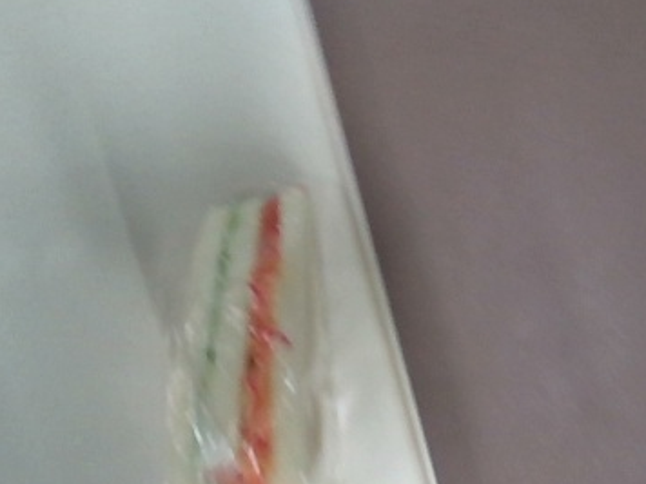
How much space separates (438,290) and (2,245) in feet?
0.660

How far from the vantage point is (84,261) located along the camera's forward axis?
1.105 ft

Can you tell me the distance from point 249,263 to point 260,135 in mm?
72

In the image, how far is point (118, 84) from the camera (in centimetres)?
33.5

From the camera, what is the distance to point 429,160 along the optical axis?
1.045ft

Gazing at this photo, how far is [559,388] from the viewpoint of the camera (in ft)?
1.018

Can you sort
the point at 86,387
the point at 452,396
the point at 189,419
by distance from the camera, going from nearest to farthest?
1. the point at 189,419
2. the point at 452,396
3. the point at 86,387

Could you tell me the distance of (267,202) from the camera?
0.315m

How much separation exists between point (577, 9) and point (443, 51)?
0.204 ft

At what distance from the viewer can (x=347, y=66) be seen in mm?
323

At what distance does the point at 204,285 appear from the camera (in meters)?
0.286

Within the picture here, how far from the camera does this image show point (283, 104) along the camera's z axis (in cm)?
32.6

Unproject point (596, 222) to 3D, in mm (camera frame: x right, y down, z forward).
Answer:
(124, -10, 309)

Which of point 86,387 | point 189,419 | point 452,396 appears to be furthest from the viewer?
point 86,387

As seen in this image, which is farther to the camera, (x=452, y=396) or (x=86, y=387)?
(x=86, y=387)

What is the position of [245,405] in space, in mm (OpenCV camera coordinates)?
(-27, 58, 249)

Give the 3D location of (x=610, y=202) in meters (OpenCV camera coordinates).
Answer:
(0.130, -0.019, 0.308)

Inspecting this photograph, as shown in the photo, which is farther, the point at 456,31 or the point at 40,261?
the point at 40,261

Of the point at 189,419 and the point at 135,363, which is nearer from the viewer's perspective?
the point at 189,419

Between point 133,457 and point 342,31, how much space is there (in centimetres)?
21.9

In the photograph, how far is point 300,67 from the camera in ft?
1.066

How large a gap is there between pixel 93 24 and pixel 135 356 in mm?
150

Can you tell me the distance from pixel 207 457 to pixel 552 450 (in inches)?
6.43
